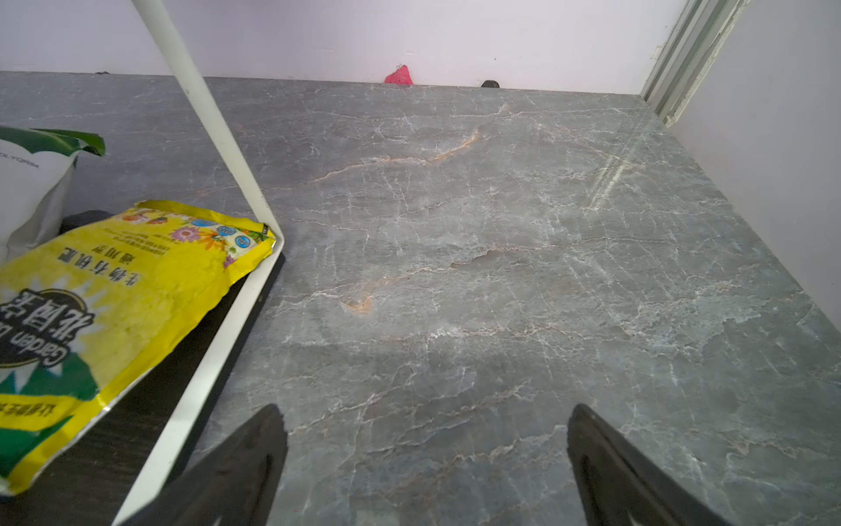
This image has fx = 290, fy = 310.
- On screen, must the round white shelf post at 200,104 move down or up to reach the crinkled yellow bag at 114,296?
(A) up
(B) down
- (B) down
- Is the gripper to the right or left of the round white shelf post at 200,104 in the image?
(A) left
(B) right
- (B) right
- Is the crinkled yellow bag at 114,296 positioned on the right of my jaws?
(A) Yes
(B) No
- (B) No
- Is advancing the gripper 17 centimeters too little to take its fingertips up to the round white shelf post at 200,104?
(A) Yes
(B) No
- (B) No
